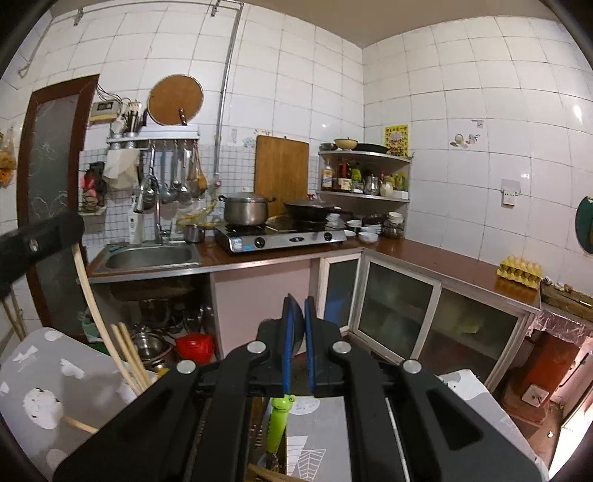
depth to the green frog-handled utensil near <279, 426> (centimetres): 16.1
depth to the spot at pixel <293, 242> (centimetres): 118.7
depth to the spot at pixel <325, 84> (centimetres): 162.6
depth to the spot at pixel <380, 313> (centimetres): 134.0
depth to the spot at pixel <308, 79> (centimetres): 153.5
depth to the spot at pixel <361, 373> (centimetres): 6.6
